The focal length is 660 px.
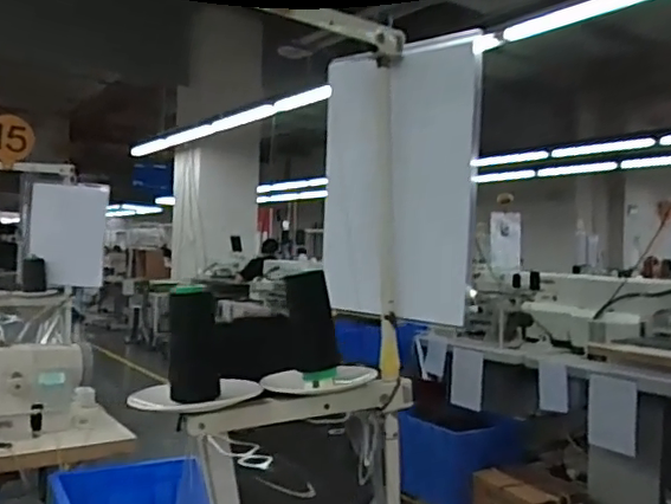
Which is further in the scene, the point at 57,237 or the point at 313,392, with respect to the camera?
the point at 57,237

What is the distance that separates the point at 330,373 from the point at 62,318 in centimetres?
150.5

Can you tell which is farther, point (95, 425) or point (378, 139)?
point (95, 425)

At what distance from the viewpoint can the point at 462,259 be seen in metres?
0.712

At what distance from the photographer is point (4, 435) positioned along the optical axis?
5.193 feet

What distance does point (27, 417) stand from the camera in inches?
63.27

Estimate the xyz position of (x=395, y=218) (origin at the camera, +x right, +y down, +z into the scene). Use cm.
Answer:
(7.0, -3.9, 77.5)

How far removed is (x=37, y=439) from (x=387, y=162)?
1274 mm

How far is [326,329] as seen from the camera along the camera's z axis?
72.4 cm

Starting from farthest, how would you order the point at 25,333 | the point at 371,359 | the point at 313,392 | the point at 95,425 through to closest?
1. the point at 25,333
2. the point at 95,425
3. the point at 371,359
4. the point at 313,392

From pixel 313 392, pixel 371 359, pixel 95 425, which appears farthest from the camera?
pixel 95 425

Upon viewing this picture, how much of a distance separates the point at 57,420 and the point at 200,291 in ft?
3.986

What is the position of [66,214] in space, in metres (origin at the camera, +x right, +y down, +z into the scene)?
(-0.840, -0.117, 2.080)

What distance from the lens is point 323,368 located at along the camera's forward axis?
71.4cm

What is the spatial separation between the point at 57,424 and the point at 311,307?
1.182 metres

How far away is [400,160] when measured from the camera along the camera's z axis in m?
0.769

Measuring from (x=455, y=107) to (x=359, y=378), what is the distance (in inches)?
12.35

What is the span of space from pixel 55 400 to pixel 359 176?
1176 mm

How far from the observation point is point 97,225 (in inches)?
81.55

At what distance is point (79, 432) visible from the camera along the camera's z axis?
165.4cm

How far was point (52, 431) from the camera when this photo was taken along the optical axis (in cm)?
162.4

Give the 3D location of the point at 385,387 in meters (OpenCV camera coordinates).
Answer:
(0.056, 0.153, 0.749)
